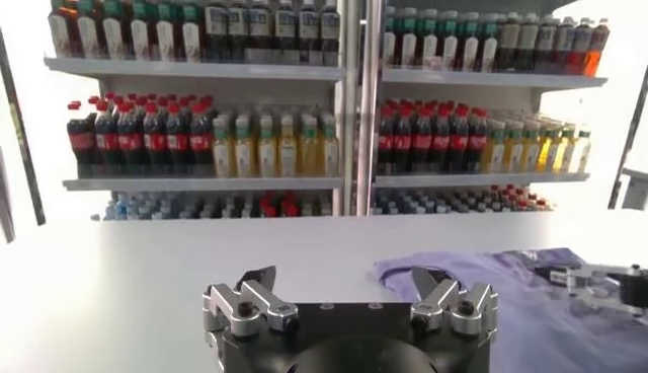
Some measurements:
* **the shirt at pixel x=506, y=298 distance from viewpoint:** 38.4 centimetres.
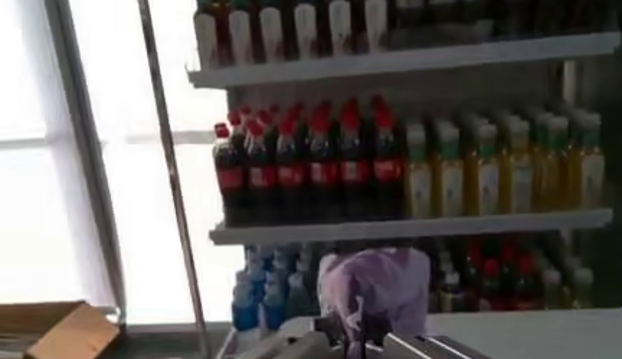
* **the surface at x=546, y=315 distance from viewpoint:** 52.0 centimetres.
